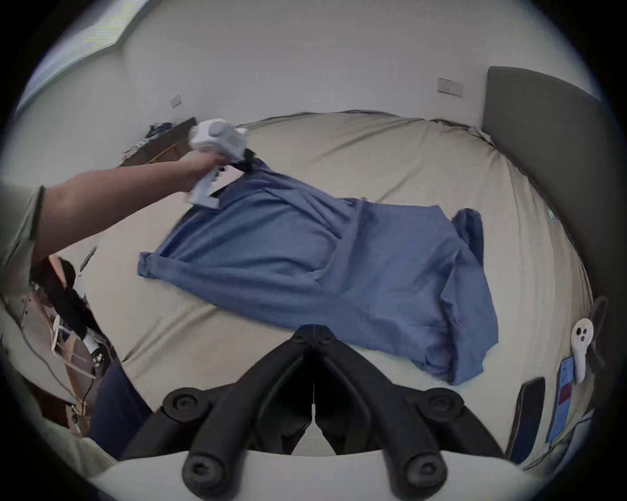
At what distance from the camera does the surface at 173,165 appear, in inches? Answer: Looks like 10.5 inches.
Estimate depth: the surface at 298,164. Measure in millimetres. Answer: The camera is 497 millimetres from the surface at 298,164.
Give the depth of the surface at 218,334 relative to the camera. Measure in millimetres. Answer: Looks like 218 millimetres.
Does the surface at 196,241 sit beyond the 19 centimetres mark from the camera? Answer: Yes.
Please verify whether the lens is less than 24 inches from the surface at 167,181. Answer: Yes.
